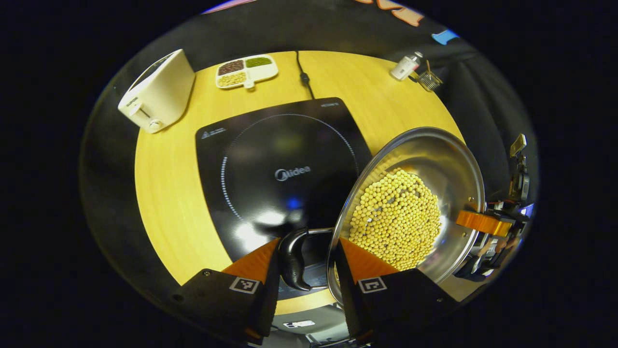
Input: The black side handle at <293, 261> or the black induction cooktop at <280, 159>, farther from camera? Use a full sentence.
Output: Of the two, the black side handle at <293, 261> and the black induction cooktop at <280, 159>, the farther is the black induction cooktop.
Input: What distance is the point at <185, 187> from the camera at in inches? Use a full sentence.
Output: The point at <185, 187> sits 7.1 inches from the camera.
Input: please estimate depth for the point at <375, 213>
(Unit: inches) Use a full sentence.
Output: From the lens, the point at <375, 213> is about 7.3 inches away.
Input: what depth is the point at <256, 232> at
(Unit: inches) Use a full sentence.
Output: By my estimate, the point at <256, 232> is 6.9 inches from the camera.
